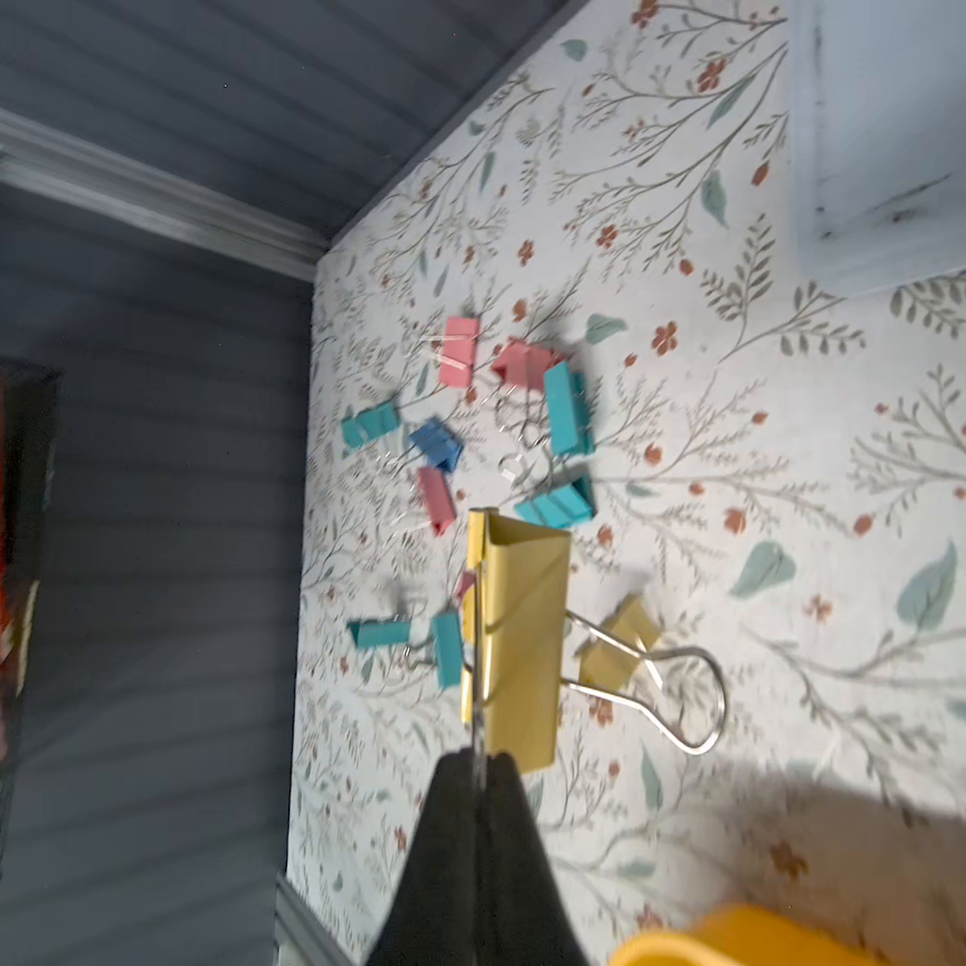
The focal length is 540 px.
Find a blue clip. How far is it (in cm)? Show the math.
Position in the image: (562, 384)
Opposite edges: (564, 362), (573, 454)
Size in the image = √((573 − 564)² + (454 − 362)²) = 92 px
Real size ≈ 5.3 cm
Depth = focal length × real size / size in the image = 540 × 5.3 / 92 = 31.1 cm
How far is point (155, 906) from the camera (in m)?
0.571
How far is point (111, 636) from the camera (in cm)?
56.7
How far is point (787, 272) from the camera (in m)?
0.256
